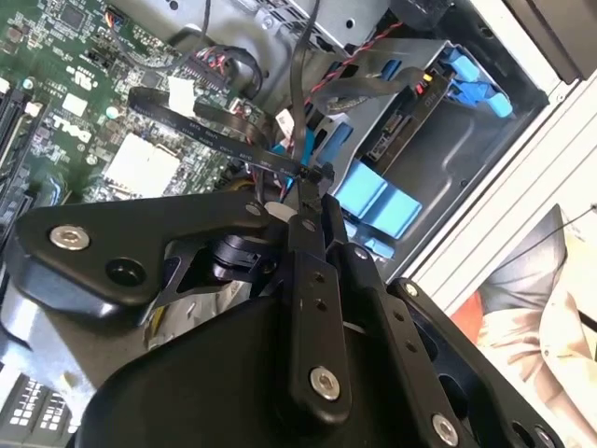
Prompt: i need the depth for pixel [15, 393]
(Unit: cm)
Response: 28.6

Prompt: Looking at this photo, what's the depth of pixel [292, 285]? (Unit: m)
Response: 0.086

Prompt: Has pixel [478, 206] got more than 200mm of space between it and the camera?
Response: yes

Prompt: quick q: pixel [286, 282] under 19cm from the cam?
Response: yes

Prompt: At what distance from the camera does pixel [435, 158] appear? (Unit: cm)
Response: 25.4

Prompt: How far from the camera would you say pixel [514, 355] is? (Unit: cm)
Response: 71.5

